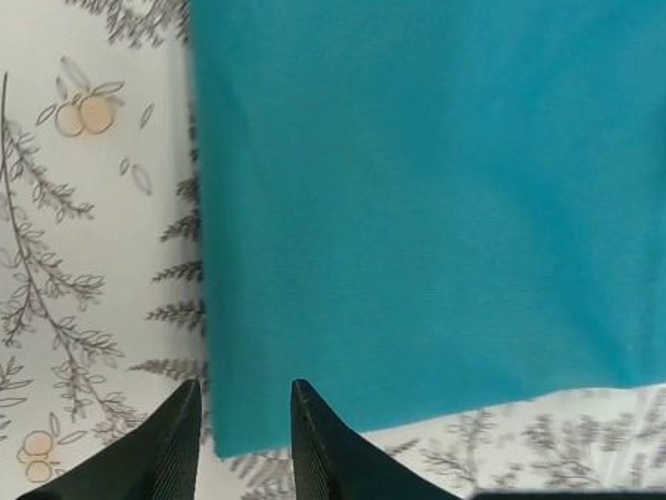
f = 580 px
gap fingertips the teal fabric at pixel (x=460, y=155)	10.3 cm
